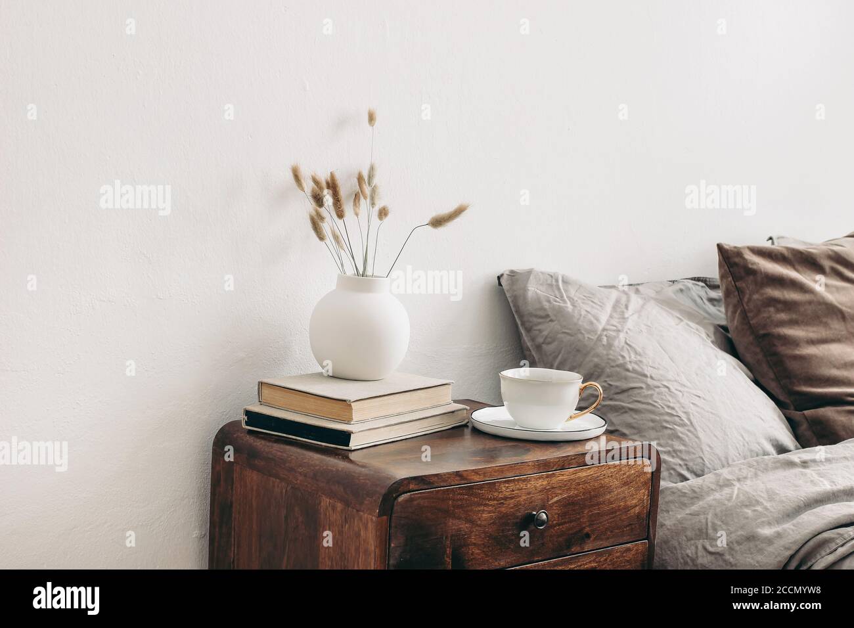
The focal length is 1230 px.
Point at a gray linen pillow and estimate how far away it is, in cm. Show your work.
Pixel: (648, 372)
Edges: (501, 277), (786, 451)
Apparent span = √((786 − 501)² + (451 − 277)²) = 334 px
True span ≈ 41.5 cm
Depth = focal length × true span ÷ apparent span = 1230 × 41.5 ÷ 334 = 152.8 cm
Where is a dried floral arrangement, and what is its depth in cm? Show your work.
Pixel: (336, 215)
Edges: (290, 173), (404, 244)
Apparent span = √((404 − 290)² + (244 − 173)²) = 134 px
True span ≈ 16.1 cm
Depth = focal length × true span ÷ apparent span = 1230 × 16.1 ÷ 134 = 147.8 cm
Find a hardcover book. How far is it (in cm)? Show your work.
Pixel: (353, 429)
Edges: (244, 426), (466, 420)
Apparent span = √((466 − 244)² + (426 − 420)²) = 222 px
True span ≈ 23.7 cm
Depth = focal length × true span ÷ apparent span = 1230 × 23.7 ÷ 222 = 131.3 cm
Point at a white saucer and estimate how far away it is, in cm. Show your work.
Pixel: (512, 429)
Edges: (471, 421), (603, 429)
Apparent span = √((603 − 471)² + (429 − 421)²) = 132 px
True span ≈ 14.6 cm
Depth = focal length × true span ÷ apparent span = 1230 × 14.6 ÷ 132 = 136.0 cm
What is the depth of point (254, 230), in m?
1.432
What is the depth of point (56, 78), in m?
1.295
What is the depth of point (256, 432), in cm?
134.5
